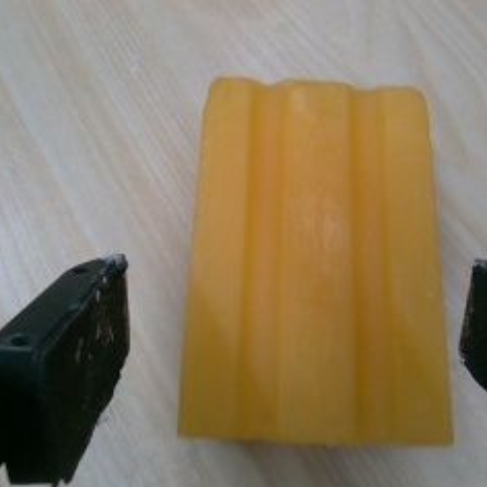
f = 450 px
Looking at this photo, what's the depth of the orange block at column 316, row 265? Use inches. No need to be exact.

About 5 in.

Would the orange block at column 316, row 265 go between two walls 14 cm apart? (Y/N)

Y.

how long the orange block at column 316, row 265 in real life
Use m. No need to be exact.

About 0.10 m.

